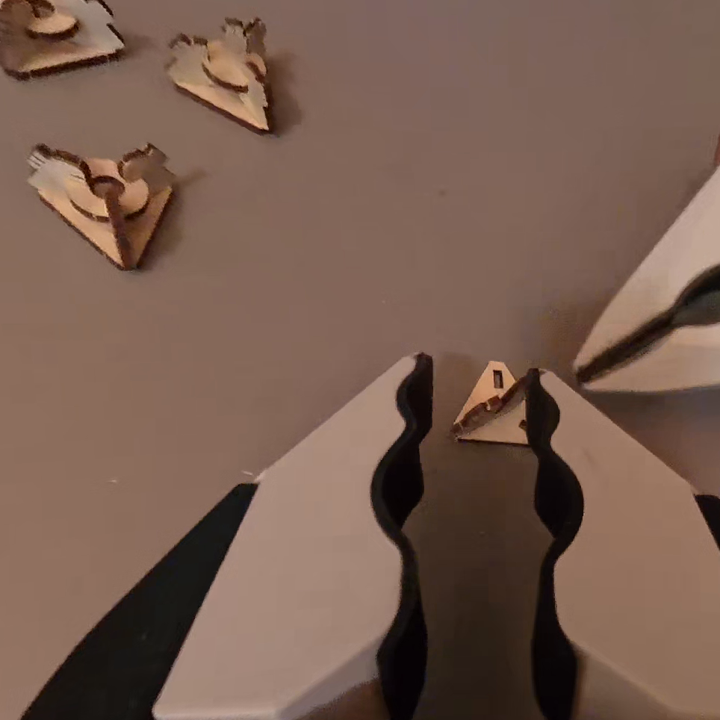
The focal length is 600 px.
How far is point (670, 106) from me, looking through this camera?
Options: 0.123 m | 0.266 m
0.266 m
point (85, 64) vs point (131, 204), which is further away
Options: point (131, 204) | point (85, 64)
point (85, 64)
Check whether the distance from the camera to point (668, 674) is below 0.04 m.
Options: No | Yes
No
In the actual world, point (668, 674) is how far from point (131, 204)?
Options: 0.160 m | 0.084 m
0.160 m
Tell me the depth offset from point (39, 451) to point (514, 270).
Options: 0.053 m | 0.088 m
0.053 m
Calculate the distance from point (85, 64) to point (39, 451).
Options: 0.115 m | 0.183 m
0.115 m
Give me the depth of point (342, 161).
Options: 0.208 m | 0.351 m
0.208 m
